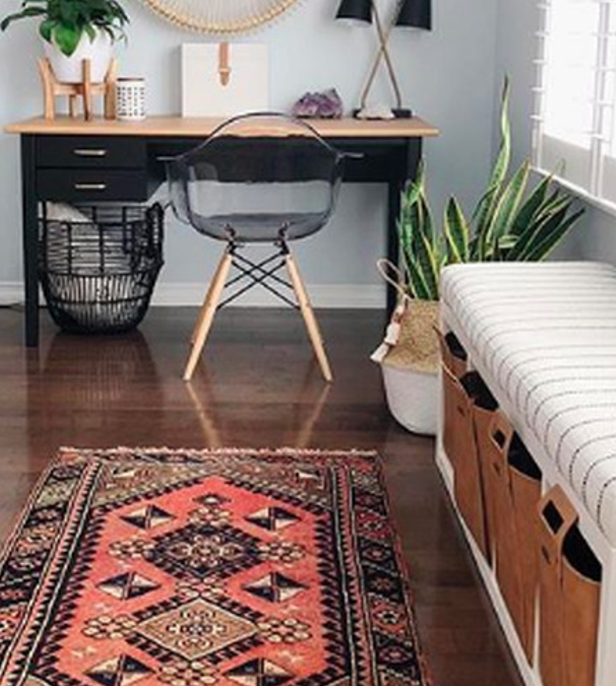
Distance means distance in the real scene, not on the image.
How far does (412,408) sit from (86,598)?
50.2 inches

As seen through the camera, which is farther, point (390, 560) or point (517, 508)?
point (390, 560)

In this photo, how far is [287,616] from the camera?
241 cm

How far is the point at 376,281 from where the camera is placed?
16.2 feet

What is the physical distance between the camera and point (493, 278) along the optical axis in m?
2.85

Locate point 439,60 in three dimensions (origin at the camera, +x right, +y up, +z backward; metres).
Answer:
(0.50, 1.07, -4.73)

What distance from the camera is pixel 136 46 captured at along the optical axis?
4663mm

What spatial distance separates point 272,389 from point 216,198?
2.51 ft

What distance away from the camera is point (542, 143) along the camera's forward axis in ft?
12.3

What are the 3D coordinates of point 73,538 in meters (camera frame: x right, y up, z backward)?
(-0.51, -0.42, -2.73)

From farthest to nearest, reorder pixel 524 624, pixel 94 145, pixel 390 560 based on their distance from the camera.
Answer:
pixel 94 145 > pixel 390 560 > pixel 524 624

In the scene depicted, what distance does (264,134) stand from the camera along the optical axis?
13.0ft

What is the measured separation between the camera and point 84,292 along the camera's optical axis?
4.38 metres

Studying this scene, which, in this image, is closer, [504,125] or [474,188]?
[504,125]

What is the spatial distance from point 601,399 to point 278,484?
4.06 ft

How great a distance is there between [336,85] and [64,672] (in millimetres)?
3036

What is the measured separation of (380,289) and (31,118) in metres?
1.51

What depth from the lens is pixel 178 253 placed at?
4867 millimetres

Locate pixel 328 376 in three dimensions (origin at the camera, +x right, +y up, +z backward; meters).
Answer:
(0.06, -0.10, -3.97)

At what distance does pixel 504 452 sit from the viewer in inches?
87.3

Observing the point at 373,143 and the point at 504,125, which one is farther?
the point at 373,143

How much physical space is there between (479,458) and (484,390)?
0.51 feet

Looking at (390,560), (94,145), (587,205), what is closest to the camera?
(390,560)
